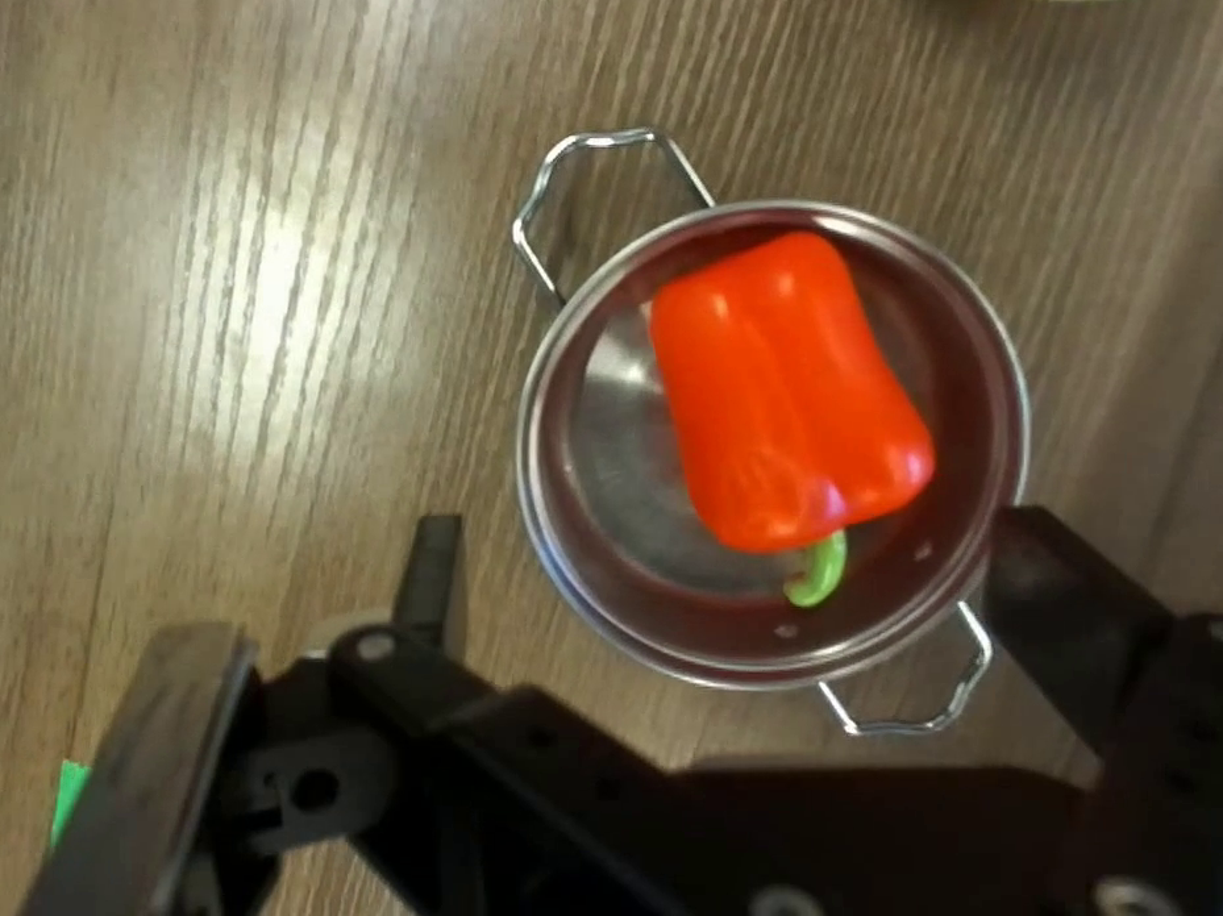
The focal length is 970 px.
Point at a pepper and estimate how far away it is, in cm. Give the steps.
Location: (801, 431)
Edges: (710, 265), (843, 533)
Apparent size = sqrt((843 - 710)**2 + (533 - 265)**2) = 299 px
Actual size ~ 5.6 cm
Depth = focal length * actual size / apparent size = 970 * 5.6 / 299 = 18.2 cm
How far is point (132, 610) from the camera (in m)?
0.239
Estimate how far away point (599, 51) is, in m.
0.203
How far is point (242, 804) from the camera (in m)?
0.106
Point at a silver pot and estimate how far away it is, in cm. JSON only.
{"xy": [683, 602], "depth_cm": 21.8}
